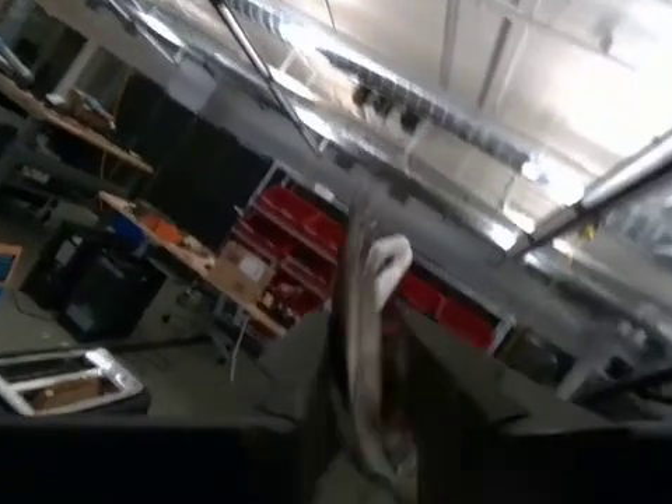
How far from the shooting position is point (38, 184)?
3588 mm

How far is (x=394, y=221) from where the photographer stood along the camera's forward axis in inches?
191.54

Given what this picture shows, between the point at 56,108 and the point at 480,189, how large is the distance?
12.449 feet

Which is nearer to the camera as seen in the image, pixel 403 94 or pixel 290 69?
pixel 403 94

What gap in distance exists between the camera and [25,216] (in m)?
3.840

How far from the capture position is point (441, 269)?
4.812 metres

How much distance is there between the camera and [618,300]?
15.474ft

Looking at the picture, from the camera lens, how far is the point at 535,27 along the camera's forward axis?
8.874 feet

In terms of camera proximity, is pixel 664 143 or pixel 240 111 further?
pixel 240 111

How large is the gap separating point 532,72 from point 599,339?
3.084m

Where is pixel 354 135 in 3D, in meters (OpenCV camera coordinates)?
(0.201, -1.256, 4.890)

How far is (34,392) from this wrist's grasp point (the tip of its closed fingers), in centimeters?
50.6

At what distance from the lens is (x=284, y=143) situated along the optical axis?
4.927m

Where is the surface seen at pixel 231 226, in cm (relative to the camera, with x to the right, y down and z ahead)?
(-107.8, -26.7, 467.1)

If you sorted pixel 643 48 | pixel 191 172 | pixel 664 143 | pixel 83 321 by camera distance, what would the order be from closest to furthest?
pixel 664 143, pixel 643 48, pixel 83 321, pixel 191 172

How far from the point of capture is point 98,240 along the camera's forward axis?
3.055 meters

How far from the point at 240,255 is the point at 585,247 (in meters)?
3.392

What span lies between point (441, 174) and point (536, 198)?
3.049 feet

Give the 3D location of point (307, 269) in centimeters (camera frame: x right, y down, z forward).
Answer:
(-30.0, 18.2, 472.7)

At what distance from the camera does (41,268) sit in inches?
115.77

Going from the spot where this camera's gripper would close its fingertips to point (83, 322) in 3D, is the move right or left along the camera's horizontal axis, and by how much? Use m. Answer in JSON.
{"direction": "left", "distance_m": 1.651}

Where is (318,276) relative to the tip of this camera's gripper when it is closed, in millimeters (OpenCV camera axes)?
(-192, 236, 4624)

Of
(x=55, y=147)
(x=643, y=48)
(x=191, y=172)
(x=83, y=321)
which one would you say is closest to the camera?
(x=643, y=48)

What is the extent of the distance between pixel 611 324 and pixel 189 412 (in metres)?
4.263

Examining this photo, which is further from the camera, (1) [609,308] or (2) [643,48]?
(1) [609,308]

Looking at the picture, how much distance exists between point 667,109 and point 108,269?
11.646ft

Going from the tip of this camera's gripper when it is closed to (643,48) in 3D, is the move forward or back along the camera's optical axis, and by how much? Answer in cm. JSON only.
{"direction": "forward", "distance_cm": 229.7}
